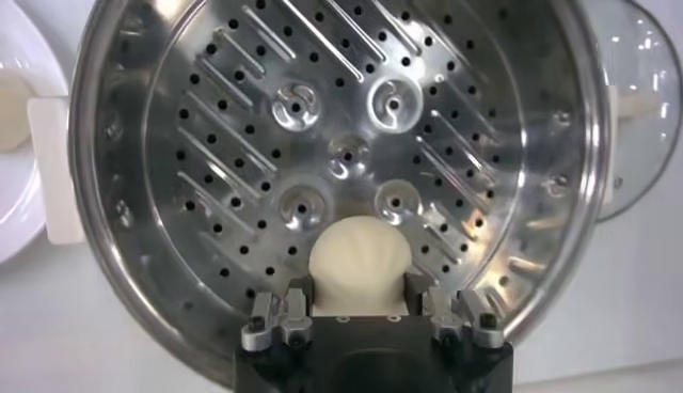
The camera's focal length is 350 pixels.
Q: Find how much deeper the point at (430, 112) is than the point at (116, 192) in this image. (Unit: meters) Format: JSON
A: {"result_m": 0.063}
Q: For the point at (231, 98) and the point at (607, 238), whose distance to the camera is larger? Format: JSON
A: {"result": "point at (607, 238)"}
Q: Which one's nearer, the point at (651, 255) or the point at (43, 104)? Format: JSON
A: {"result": "point at (43, 104)"}
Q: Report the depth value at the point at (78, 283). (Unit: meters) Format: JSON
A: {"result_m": 0.382}
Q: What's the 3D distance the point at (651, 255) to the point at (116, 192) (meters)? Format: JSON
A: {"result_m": 0.632}
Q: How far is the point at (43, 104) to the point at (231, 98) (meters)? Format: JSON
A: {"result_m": 0.103}
